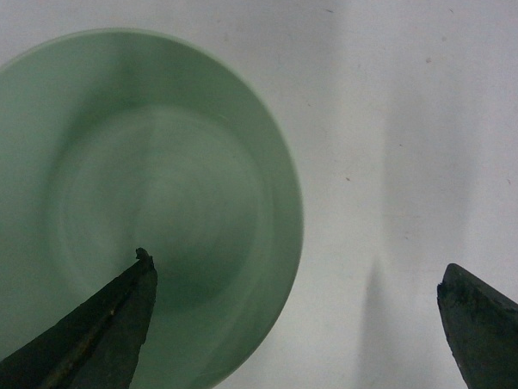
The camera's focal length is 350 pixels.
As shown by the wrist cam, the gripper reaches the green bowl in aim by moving up.
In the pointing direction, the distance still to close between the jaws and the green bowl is 58 millimetres.
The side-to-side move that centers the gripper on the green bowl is 68 millimetres left.
